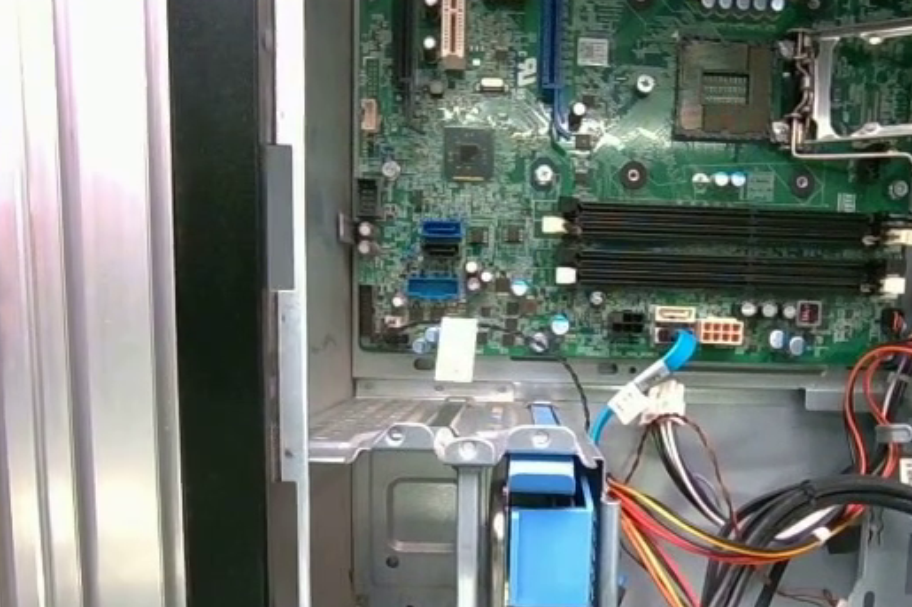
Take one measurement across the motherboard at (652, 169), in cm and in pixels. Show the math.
Physical span ≈ 24.6 cm
Edges: (356, 169), (911, 169)
Span in pixels = 911 - 356 = 555 px
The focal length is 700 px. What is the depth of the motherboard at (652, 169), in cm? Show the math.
Distance from the camera = focal length × physical span / span in pixels = 700 × 24.6 / 555 = 31.0 cm
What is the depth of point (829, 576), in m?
0.349
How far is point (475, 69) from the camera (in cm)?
30.2
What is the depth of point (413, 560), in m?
0.340
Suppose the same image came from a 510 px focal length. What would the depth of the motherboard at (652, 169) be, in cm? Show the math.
Distance from the camera = focal length × physical span / span in pixels = 510 × 24.6 / 555 = 22.6 cm
